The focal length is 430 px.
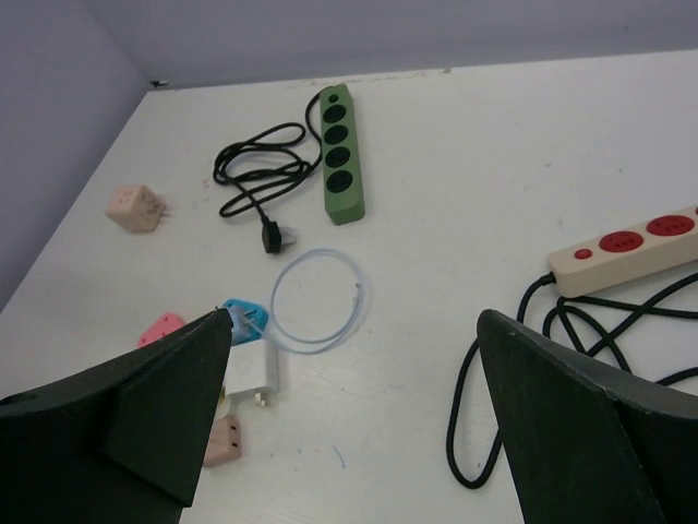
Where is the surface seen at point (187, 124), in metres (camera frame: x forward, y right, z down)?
(0.798, -0.320, -0.269)

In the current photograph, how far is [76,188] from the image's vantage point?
0.837 meters

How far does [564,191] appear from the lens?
485 millimetres

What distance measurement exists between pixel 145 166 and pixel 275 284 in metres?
0.415

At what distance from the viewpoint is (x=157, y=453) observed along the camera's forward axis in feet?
0.313

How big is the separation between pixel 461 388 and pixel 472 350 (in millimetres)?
39

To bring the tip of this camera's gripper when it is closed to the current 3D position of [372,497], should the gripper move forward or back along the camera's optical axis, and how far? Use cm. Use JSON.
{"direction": "forward", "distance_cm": 25.0}

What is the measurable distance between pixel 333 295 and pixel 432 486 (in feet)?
0.762

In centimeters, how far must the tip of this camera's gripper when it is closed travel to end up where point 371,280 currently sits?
36.2

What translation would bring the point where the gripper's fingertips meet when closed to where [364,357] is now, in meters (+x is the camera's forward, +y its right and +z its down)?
(0.318, 0.009, 0.078)

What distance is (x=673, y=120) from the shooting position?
1.584 ft

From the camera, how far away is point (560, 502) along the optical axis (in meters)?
0.090

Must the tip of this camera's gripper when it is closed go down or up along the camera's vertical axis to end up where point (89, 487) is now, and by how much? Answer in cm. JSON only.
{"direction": "down", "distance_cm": 1.9}

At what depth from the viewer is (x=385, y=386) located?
44.4cm

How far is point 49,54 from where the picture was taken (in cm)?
76.4

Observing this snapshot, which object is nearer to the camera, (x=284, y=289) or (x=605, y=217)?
(x=605, y=217)

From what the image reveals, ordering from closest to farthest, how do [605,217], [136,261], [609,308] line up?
[609,308] < [605,217] < [136,261]

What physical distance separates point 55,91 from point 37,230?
259mm

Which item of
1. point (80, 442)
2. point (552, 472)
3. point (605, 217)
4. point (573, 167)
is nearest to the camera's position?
point (80, 442)

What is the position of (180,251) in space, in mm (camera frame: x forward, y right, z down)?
(640, -265, -26)

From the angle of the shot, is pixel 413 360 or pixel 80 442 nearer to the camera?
pixel 80 442

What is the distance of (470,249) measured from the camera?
1.603 ft

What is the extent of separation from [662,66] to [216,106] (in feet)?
2.289

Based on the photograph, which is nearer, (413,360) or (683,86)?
(413,360)

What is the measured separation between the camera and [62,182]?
0.810 metres

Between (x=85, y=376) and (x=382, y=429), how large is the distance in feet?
1.221

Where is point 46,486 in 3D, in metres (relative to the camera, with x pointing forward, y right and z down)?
(0.063, -0.047, 0.032)
